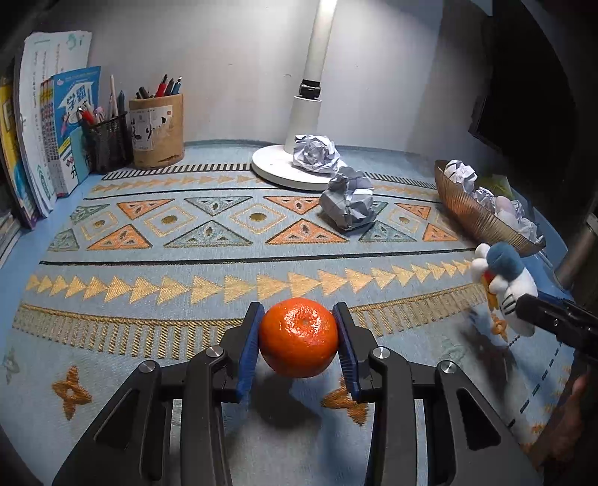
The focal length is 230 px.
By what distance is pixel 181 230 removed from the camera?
214mm

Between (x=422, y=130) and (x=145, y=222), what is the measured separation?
577mm

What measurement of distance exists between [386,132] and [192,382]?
53.5cm

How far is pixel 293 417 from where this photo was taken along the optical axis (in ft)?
0.36

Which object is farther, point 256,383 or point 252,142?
point 252,142

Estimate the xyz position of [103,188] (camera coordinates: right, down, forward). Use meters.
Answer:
(-0.298, -0.094, 0.253)

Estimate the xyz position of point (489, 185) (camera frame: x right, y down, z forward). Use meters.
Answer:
(0.442, -0.146, 0.373)

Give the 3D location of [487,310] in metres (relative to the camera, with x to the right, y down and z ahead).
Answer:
(0.223, 0.070, 0.191)

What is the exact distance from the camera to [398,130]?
0.43 meters

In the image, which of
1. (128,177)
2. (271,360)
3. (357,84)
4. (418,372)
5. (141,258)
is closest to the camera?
(418,372)

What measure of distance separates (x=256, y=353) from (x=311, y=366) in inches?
0.99

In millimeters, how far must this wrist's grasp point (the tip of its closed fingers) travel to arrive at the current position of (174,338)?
88

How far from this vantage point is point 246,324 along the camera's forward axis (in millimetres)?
97

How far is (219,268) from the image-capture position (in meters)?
0.19

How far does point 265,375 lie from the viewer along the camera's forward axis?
0.13 meters

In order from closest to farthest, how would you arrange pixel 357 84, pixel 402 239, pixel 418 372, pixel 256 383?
pixel 418 372, pixel 256 383, pixel 402 239, pixel 357 84

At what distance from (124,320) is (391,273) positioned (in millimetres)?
240

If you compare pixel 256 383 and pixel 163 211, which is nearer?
pixel 256 383

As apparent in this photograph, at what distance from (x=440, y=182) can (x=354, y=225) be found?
19.6 centimetres

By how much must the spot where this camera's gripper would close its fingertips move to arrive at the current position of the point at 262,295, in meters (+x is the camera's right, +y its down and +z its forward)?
(-0.026, 0.001, 0.044)

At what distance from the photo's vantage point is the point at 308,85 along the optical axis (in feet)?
0.96

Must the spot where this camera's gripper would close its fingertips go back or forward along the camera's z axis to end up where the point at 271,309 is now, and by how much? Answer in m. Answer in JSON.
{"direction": "back", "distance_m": 0.028}

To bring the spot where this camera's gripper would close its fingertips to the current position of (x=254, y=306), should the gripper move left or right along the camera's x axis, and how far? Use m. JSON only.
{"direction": "left", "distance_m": 0.021}

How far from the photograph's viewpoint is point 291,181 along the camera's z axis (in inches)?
11.67

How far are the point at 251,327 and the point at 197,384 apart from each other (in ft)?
0.13

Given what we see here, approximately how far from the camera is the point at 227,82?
1.031 ft

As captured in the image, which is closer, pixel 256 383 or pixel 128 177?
pixel 256 383
